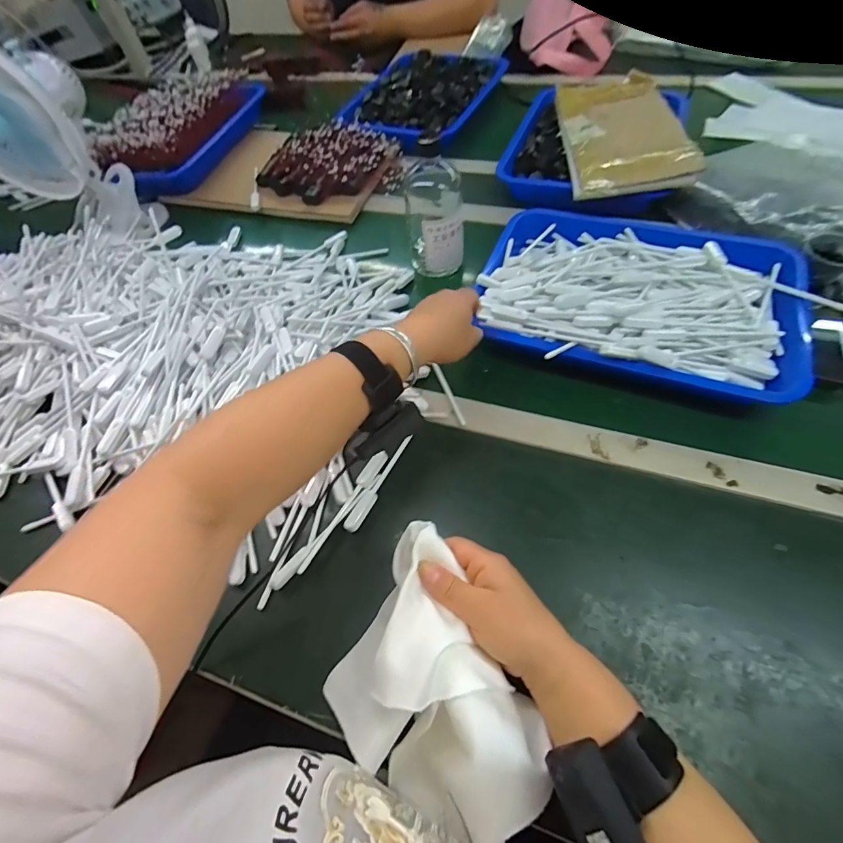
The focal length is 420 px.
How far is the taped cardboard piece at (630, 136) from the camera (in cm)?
66.4
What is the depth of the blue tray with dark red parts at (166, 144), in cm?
84.3
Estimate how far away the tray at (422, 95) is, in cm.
88.1
